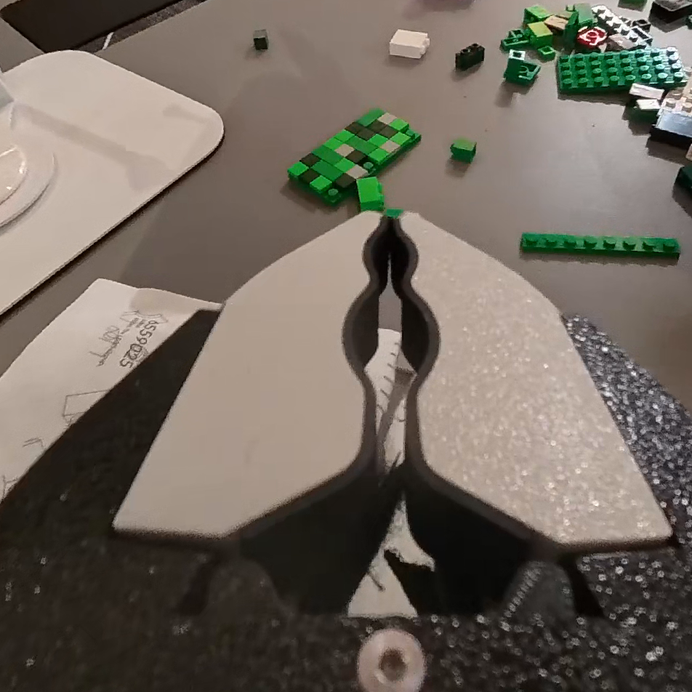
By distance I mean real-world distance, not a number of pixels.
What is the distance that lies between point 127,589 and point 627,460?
5.8cm

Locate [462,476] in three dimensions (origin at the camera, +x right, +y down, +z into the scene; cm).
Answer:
(1.4, 1.5, 7.2)

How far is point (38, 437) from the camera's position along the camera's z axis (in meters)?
0.207

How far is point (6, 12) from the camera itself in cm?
40.9

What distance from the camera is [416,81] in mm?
316

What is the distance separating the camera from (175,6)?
399mm

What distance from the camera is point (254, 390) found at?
84 mm

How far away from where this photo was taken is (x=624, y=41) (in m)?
0.304

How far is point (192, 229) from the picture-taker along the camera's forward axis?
0.899ft

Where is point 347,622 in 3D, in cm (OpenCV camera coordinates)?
(0.1, 2.4, 5.7)

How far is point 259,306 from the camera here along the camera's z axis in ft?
0.320

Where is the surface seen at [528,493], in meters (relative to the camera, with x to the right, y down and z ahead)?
(0.022, 0.016, 0.070)

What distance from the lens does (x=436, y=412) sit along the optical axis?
3.15 inches
